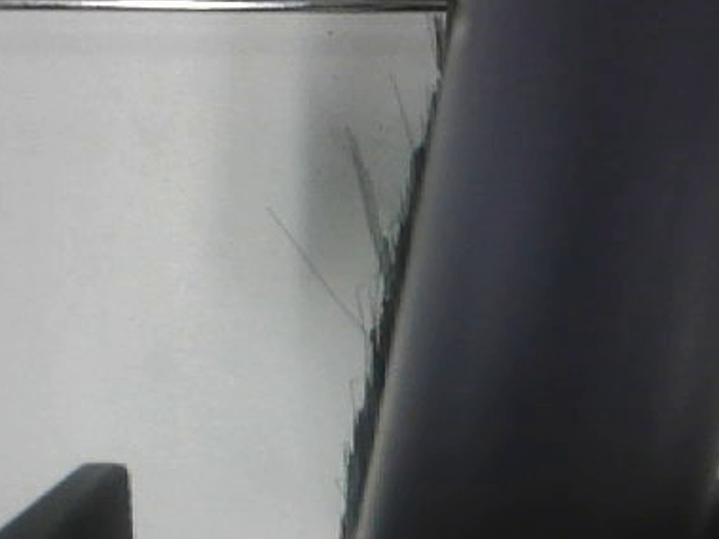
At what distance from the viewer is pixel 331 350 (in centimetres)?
18.9

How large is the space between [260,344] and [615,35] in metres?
0.126

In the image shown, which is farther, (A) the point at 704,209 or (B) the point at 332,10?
(B) the point at 332,10

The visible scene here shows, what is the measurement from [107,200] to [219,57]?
0.116ft

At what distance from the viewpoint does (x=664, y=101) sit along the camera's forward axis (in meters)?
0.073

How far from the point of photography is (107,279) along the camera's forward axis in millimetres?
190

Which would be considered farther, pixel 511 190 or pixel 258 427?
pixel 258 427

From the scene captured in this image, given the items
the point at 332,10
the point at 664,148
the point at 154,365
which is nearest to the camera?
the point at 664,148

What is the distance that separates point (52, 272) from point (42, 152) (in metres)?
0.024

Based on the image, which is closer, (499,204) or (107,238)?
(499,204)

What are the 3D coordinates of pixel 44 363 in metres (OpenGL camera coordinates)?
(-0.064, -0.019, -0.195)

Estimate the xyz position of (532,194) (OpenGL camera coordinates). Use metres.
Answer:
(0.013, 0.006, -0.072)

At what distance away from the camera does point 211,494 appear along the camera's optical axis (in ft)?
0.652

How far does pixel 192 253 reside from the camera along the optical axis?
18.7 cm

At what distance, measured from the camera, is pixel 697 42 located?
7.4 cm

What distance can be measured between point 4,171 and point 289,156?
55mm

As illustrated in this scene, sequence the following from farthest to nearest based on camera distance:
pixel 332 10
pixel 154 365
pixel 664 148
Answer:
1. pixel 154 365
2. pixel 332 10
3. pixel 664 148

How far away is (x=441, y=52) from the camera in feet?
0.570

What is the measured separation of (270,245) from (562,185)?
0.119 meters

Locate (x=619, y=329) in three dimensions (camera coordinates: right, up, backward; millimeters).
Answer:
(19, -4, -70)

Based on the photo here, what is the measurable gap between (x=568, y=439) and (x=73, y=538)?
0.054 m

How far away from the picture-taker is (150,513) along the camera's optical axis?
7.93 inches

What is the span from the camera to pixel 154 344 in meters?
0.192
